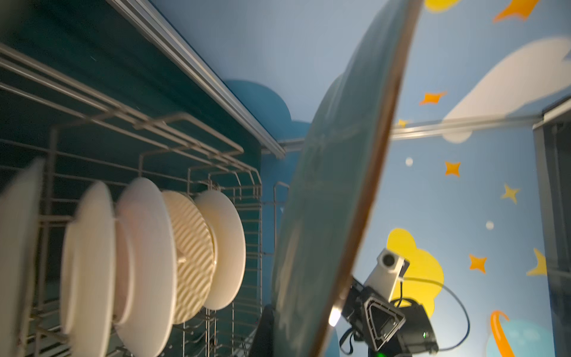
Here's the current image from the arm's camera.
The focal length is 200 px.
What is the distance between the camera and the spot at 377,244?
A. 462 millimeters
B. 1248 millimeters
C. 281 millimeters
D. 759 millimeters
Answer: D
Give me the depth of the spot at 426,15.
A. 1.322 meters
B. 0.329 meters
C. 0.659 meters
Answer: B
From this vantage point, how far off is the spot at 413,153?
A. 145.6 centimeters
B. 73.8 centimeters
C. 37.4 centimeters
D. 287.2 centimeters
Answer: B
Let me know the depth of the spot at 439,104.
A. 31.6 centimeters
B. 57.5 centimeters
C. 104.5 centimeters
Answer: B
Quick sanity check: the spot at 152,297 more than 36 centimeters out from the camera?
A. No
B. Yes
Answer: A
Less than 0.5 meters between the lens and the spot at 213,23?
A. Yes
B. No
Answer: A
